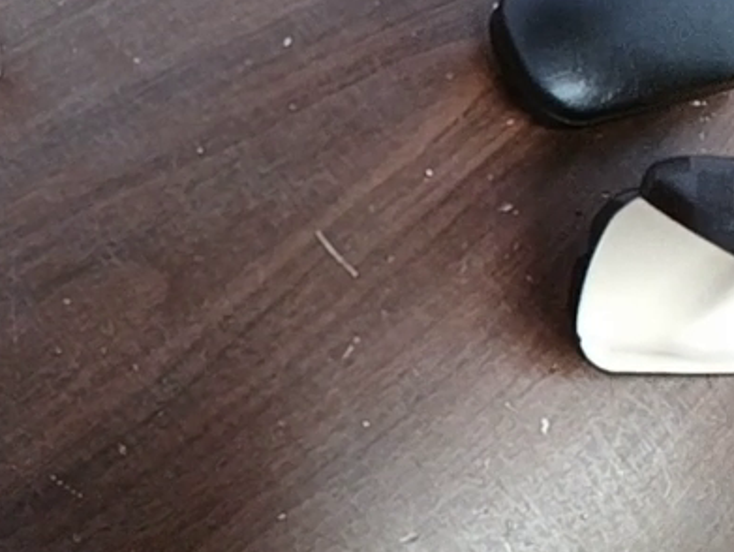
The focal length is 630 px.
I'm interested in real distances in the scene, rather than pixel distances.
Measured point to point, the spot at pixel (x=252, y=290) and the spot at pixel (x=387, y=468) are 6.8 centimeters apart.
The camera sees the spot at pixel (x=483, y=496) at a depth of 18.8 centimeters.
The range from the camera to the spot at pixel (x=252, y=290) is 19.1 centimeters.
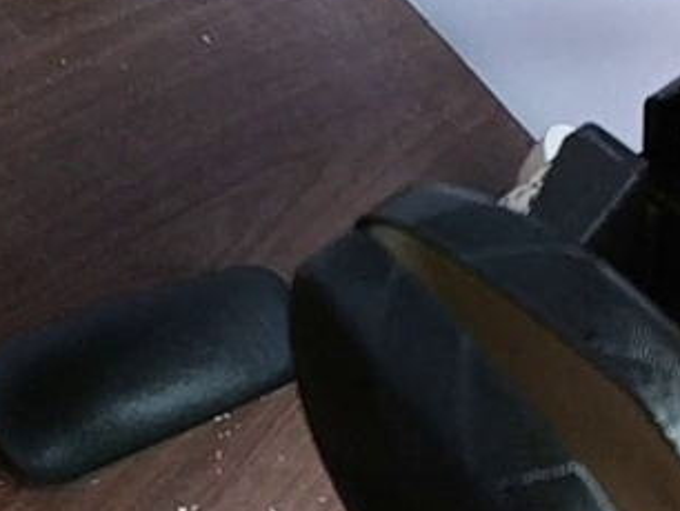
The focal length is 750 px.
Measured point to point, the spot at pixel (x=503, y=47) and the spot at pixel (x=285, y=203) are 34.9 centimeters apart.
The camera sees the spot at pixel (x=183, y=292) at a depth of 32.3 centimeters.
The range from the camera to the spot at pixel (x=503, y=47) is 67.7 centimeters.
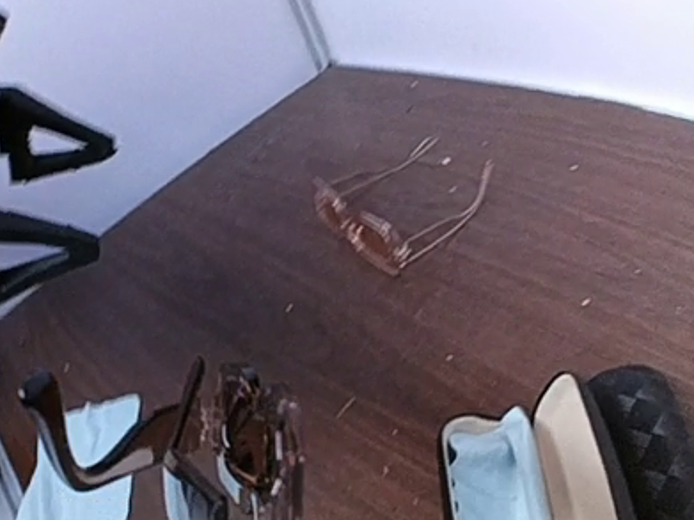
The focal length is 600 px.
Measured point to point, the spot at pixel (x=25, y=162) and the spot at pixel (x=574, y=265) are 41.2 centimeters apart.
The camera sees the spot at pixel (x=25, y=162) at a depth of 34.8 centimeters.
The range from the camera to the spot at pixel (x=574, y=265) is 46.4 centimeters.
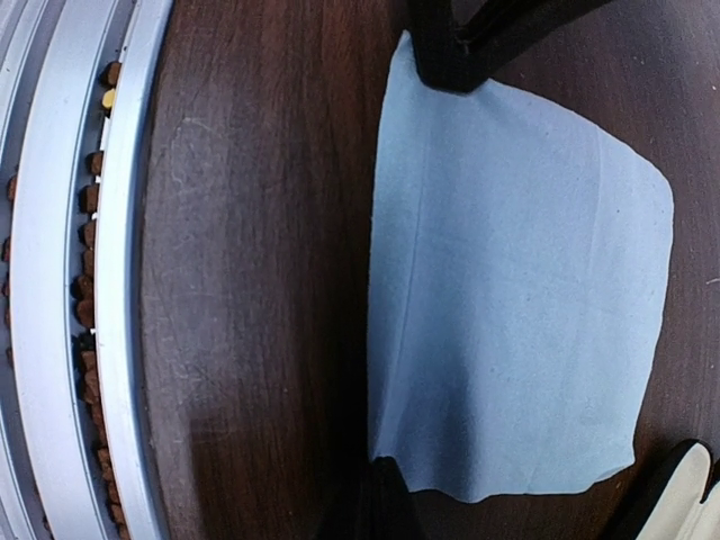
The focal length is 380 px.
Measured point to point, the spot at pixel (x=487, y=156) and the spot at pixel (x=297, y=384) are 8.2 centimeters apart.
The camera sees the spot at pixel (x=624, y=144) at a depth of 12.2 centimeters.
The range from the camera to the spot at pixel (x=210, y=174) is 8.9 centimeters.
